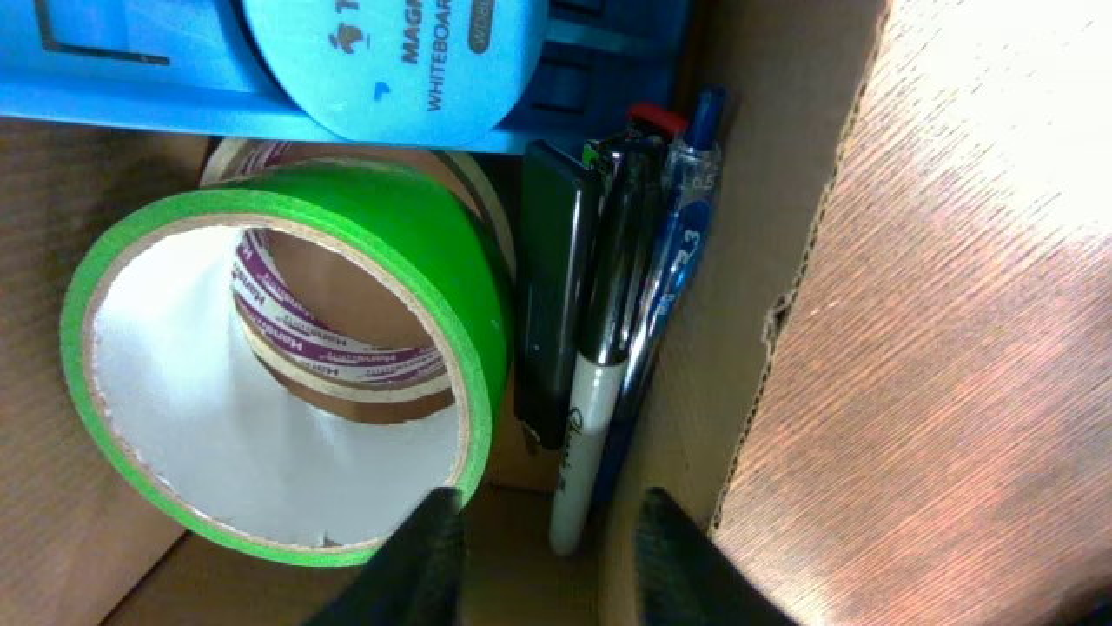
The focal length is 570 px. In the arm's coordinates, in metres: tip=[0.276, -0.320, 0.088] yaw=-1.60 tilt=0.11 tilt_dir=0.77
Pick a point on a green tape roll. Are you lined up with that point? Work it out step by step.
Green tape roll: pixel (148, 359)
Going straight down, the gripper lands at: (568, 382)
Gap right in the image ≈ -0.098 m
Gap up in the image ≈ 0.007 m
Image right, in the arm's axes = (cos(yaw), sin(yaw)) = (cos(-1.60), sin(-1.60)) = (-0.029, -1.000)
Image up, in the arm's axes = (-sin(yaw), cos(yaw)) = (1.000, -0.029)
Move = gap right · image right + gap up · image up = -0.098 · (-0.029, -1.000) + 0.007 · (1.000, -0.029) = (0.010, 0.098) m
Target = tip + move = (0.276, -0.320) + (0.010, 0.098) = (0.286, -0.222) m
Distance to move = √(0.010² + 0.098²) = 0.099 m
Lined up (within 0.02 m)? 0.099 ≥ 0.02, so no
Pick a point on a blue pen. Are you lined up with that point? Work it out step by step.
Blue pen: pixel (692, 167)
Going straight down, the gripper lands at: (568, 382)
Gap right in the image ≈ 0.023 m
Gap up in the image ≈ 0.054 m
Image right, in the arm's axes = (cos(yaw), sin(yaw)) = (cos(-1.60), sin(-1.60)) = (-0.029, -1.000)
Image up, in the arm's axes = (-sin(yaw), cos(yaw)) = (1.000, -0.029)
Move = gap right · image right + gap up · image up = 0.023 · (-0.029, -1.000) + 0.054 · (1.000, -0.029) = (0.053, -0.025) m
Target = tip + move = (0.276, -0.320) + (0.053, -0.025) = (0.329, -0.345) m
Distance to move = √(0.053² + (-0.025)²) = 0.059 m
Lined up (within 0.02 m)? 0.059 ≥ 0.02, so no
